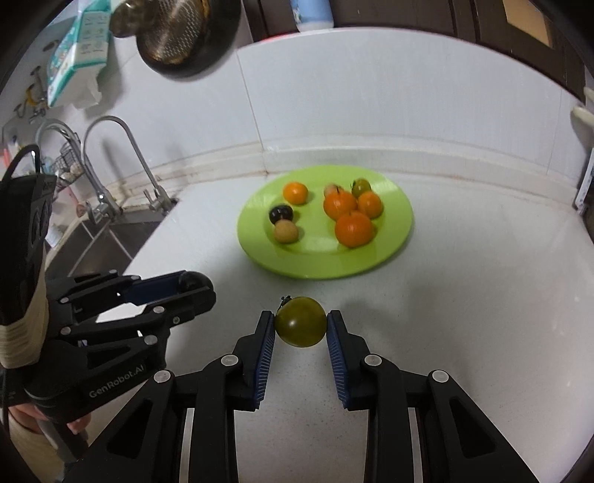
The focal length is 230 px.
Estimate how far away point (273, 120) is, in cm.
34.0
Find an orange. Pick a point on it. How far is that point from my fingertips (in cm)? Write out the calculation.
Where the fingertips would meet: at (301, 318), depth ≈ 12.9 cm
Orange: at (353, 229), depth ≈ 22.1 cm
Ahead = object depth − fingertip depth = 22.1 − 12.9 = 9.2 cm
Right of the fingertips ≈ 5.2 cm
Down from the fingertips ≈ -6.3 cm
Total distance = √(ahead² + right² + down²) = √(9.2² + 5.2² + (-6.3)²) = 12.3 cm
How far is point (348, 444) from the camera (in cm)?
12.2
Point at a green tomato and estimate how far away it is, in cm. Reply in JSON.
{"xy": [300, 322], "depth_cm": 11.0}
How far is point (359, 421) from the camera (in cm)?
13.3
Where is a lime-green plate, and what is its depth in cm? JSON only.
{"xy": [314, 257], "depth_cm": 23.6}
